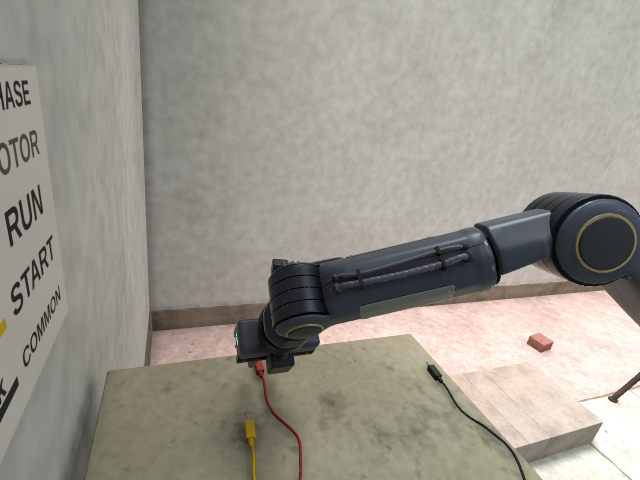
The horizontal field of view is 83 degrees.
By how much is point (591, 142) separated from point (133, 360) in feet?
9.870

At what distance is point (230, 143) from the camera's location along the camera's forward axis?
66.55 inches

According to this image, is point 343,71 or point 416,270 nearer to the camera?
point 416,270

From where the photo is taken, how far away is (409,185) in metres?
2.130

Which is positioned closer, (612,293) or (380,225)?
(612,293)

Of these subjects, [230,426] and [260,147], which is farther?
[260,147]

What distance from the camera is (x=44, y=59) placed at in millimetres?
367

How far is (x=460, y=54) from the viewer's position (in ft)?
6.279

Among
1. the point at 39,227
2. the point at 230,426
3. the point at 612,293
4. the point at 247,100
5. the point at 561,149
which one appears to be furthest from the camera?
the point at 561,149

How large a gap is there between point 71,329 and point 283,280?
28.7 centimetres

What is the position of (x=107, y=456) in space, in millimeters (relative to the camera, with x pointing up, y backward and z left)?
(-270, -454, 265)

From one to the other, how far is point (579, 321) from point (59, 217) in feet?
10.626

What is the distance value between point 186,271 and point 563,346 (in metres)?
2.365

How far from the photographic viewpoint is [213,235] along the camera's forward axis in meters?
1.838

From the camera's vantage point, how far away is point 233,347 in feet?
6.201

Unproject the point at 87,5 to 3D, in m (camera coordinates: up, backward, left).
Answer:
(0.357, -0.554, 0.354)

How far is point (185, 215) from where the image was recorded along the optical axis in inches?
68.88

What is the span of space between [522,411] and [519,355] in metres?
0.683

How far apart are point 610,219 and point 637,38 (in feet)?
9.439

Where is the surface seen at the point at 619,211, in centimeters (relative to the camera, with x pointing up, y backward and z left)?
(2.8, -35.1, -28.9)

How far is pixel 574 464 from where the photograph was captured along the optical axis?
4.991ft

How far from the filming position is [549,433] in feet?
4.892

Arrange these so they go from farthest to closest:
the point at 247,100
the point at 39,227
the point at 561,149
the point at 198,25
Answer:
the point at 561,149 → the point at 247,100 → the point at 198,25 → the point at 39,227
